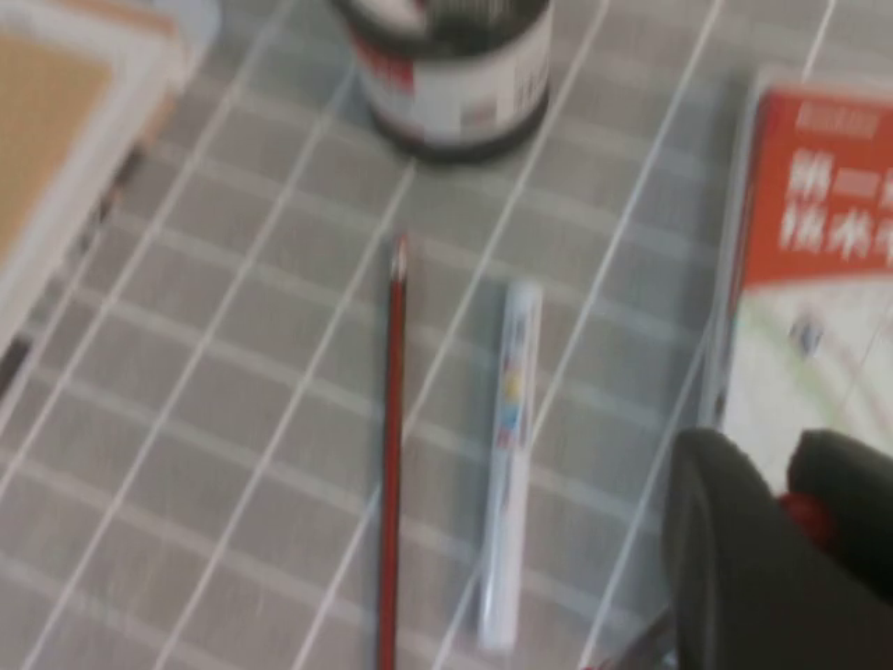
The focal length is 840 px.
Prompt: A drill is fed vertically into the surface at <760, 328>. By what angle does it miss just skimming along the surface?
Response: 90 deg

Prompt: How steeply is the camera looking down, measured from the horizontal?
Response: 71 deg

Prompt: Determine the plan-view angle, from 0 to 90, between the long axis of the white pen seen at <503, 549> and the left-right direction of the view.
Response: 84 deg

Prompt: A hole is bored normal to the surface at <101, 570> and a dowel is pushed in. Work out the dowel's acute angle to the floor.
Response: 90 deg

